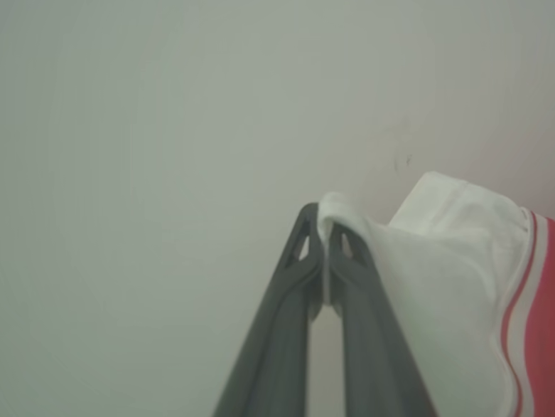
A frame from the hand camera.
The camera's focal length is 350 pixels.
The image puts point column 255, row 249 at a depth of 0.307 m.
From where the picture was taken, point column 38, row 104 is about 0.278 m away.
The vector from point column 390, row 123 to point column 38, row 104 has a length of 0.265 m.
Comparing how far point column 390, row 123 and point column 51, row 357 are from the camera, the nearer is point column 390, row 123.
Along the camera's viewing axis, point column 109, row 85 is 0.273 m out.
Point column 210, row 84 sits 0.271 m from the camera.
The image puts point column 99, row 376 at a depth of 0.343 m.
